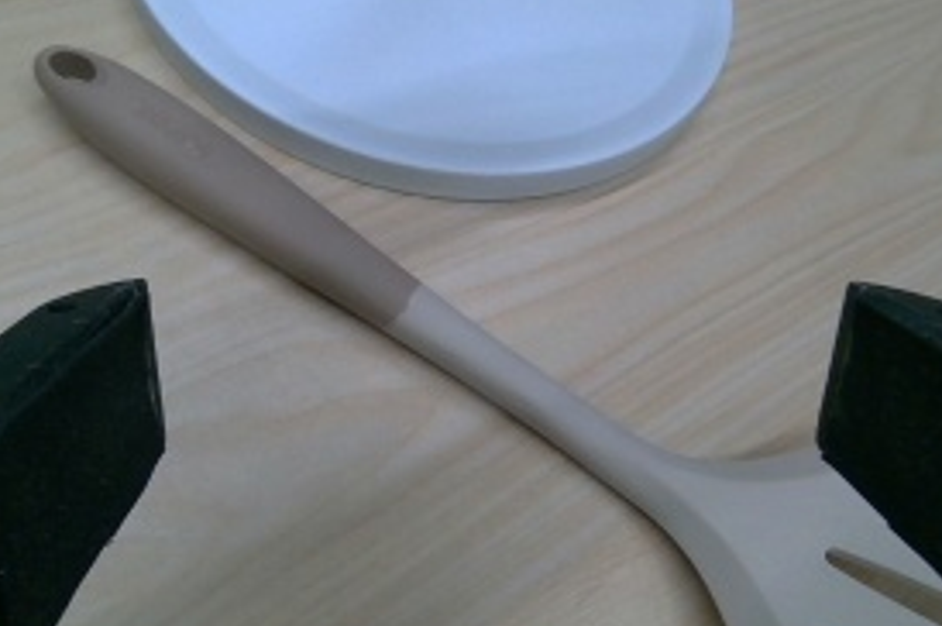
Input: If a pan meant to centre the handle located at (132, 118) went the right way but far too far, which edge of the view would the handle drift toward, right or left?
Output: Right.
Input: For the longest reach from an image edge to the handle, should the arm enter from the right or left edge?
Output: Right.
